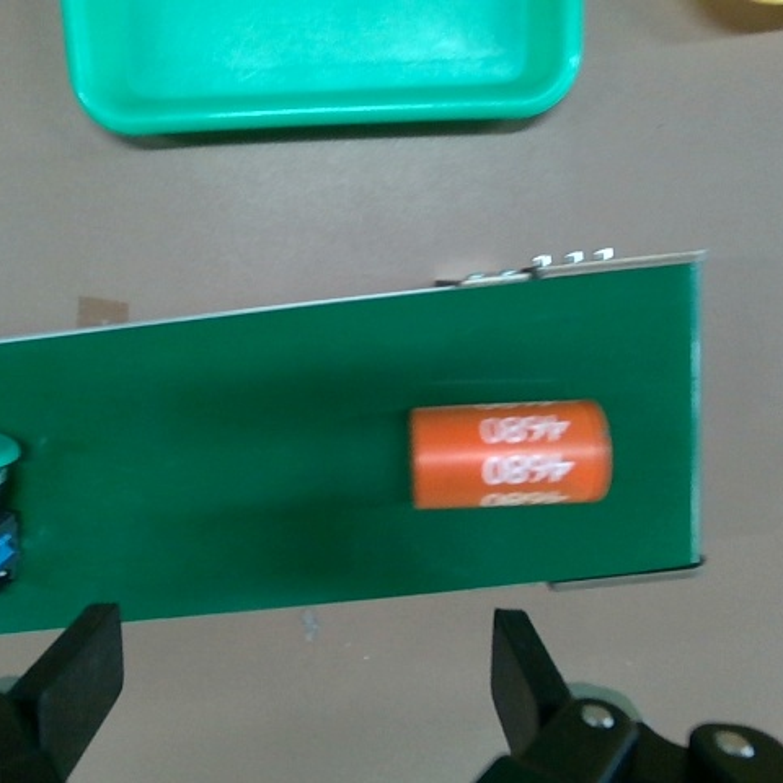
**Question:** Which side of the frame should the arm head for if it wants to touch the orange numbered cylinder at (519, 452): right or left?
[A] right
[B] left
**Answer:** A

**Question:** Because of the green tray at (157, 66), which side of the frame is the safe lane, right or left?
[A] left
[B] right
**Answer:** B

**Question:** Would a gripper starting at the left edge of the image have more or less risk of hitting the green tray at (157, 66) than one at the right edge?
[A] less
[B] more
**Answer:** B

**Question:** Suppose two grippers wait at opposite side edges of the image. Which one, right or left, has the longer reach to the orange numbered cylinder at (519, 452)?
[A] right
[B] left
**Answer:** B

